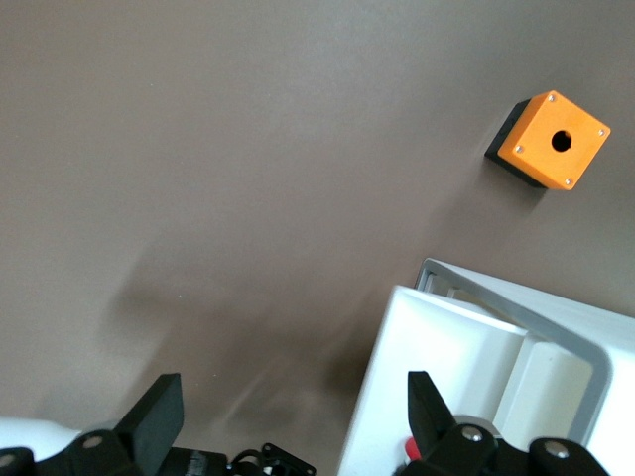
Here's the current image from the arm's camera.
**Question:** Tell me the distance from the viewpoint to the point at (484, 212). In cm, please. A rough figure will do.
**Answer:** 46

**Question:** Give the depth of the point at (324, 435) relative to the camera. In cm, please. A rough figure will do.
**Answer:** 50

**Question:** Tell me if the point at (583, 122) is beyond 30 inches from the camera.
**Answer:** Nope.

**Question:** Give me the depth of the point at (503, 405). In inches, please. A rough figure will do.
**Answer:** 10

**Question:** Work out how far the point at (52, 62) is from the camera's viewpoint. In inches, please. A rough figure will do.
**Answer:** 16

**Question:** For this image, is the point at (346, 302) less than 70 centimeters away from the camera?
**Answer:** Yep.

